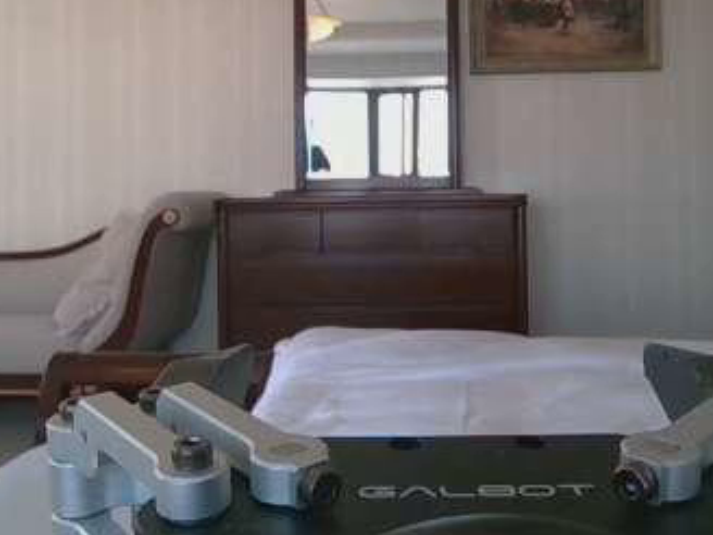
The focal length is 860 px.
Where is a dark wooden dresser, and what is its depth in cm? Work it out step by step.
Location: (305, 257)
Opposite edges: (219, 271), (525, 265)
Apparent size = √((525 - 219)² + (271 - 265)²) = 306 px
Real size ≈ 112.4 cm
Distance = focal length · real size / apparent size = 860 · 112.4 / 306 = 315.9 cm
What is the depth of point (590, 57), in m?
3.587
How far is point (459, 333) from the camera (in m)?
1.593
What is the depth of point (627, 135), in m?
3.580
